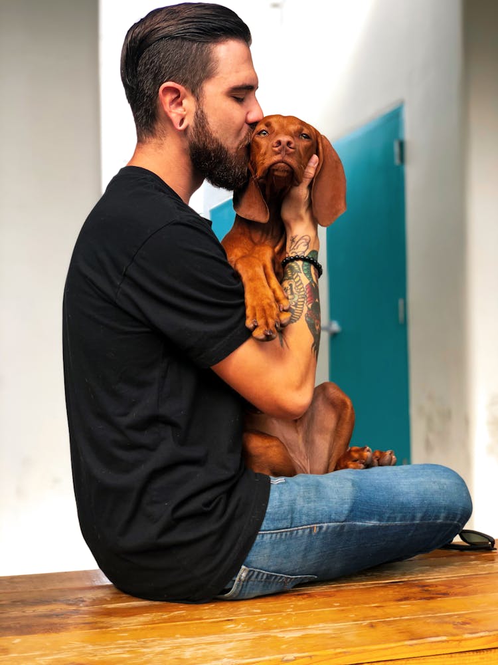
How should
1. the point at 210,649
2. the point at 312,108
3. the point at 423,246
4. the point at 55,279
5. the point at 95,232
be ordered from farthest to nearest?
the point at 312,108
the point at 423,246
the point at 55,279
the point at 95,232
the point at 210,649

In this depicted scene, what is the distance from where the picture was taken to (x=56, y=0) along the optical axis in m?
3.28

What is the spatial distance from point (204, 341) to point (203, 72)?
59 centimetres

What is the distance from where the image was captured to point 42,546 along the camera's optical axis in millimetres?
3287

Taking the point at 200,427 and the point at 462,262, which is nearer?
the point at 200,427

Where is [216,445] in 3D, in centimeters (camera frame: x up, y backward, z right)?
(-21, -156, -6)

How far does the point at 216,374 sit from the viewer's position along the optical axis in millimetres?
1606

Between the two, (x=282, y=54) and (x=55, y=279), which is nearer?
(x=55, y=279)

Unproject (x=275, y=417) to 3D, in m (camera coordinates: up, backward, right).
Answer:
(-0.18, -1.75, 0.06)

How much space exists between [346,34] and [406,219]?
1310mm

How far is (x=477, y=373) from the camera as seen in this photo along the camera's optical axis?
3664mm

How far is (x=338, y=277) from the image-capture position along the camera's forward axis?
4.92 meters

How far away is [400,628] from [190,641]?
352 millimetres

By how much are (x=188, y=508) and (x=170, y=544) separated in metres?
0.07

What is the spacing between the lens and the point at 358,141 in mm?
4699

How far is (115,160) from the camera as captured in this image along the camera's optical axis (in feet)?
13.4

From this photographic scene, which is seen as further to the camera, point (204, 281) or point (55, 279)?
point (55, 279)

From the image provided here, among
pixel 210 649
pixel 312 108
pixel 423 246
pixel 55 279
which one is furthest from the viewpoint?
pixel 312 108

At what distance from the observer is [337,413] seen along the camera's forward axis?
2.02m

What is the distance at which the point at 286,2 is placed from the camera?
5.64 metres

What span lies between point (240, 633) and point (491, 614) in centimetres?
45

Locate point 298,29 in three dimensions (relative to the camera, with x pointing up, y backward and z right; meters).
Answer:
(2.02, -5.51, 0.33)

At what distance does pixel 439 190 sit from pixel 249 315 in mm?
2558
